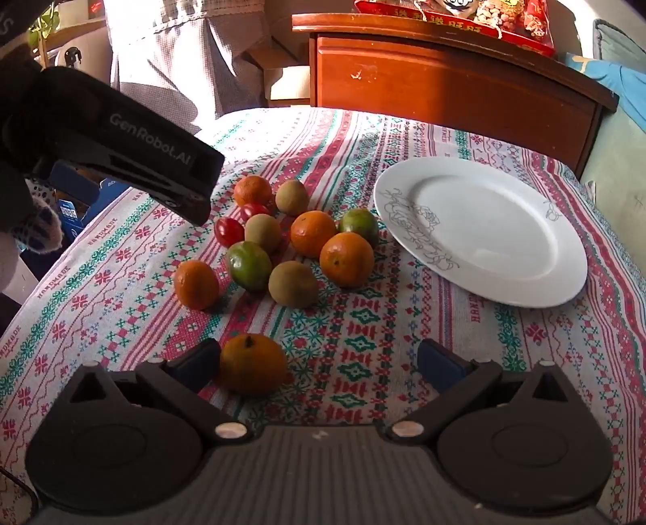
Prompt: How far off is the orange near (346, 259) from whoever took this picture? No need to be exact. Reply in plain English.
Response: Along the camera's viewing axis, the orange near (346, 259) is 7 inches out.

Prompt: Is the orange near (346, 259)'s width bigger than 0.67 inches?
Response: yes

Prompt: The white plate near (474, 223) to the orange near (346, 259), how far? No need to be exact. Reply in plain English.
Response: The straight-line distance between the white plate near (474, 223) and the orange near (346, 259) is 5 inches.

